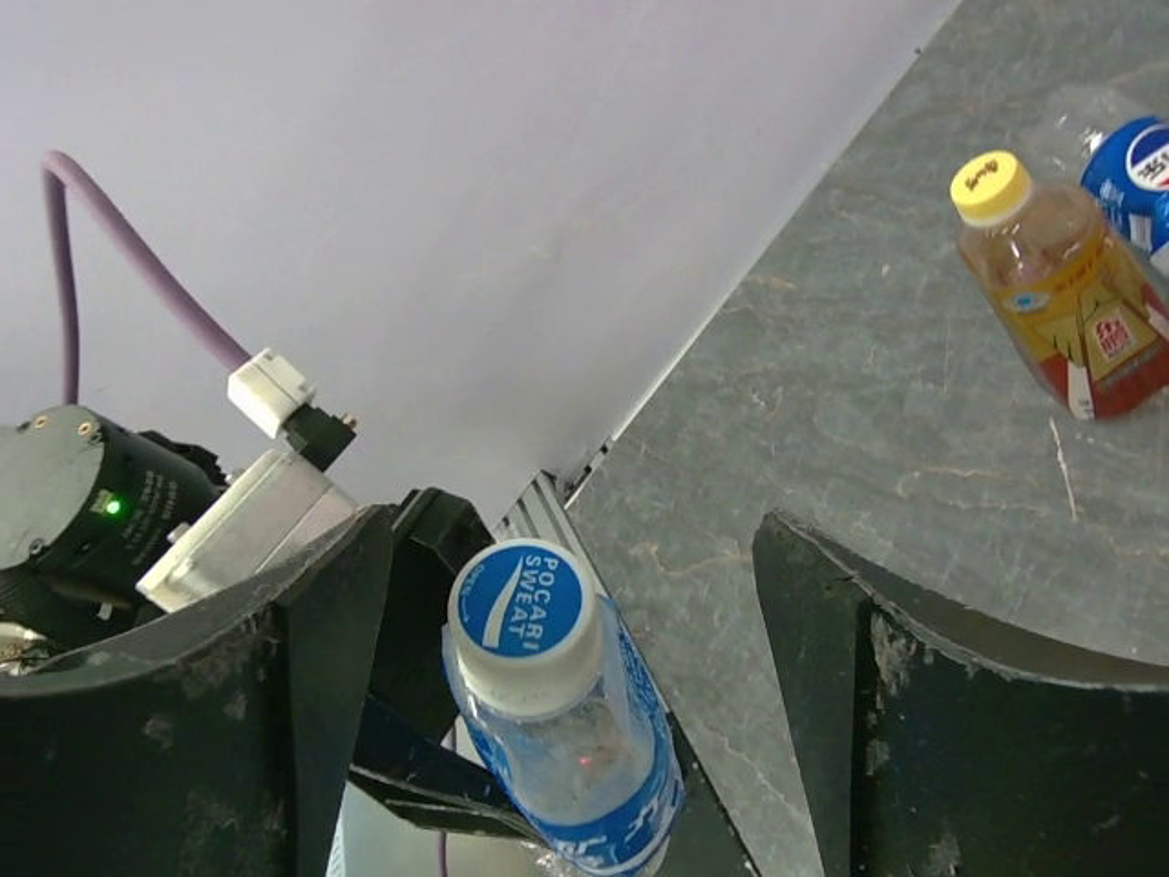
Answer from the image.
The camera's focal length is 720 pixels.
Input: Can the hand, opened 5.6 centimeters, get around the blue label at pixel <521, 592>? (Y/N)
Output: Y
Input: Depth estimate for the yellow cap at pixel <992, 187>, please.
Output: roughly 31.9 centimeters
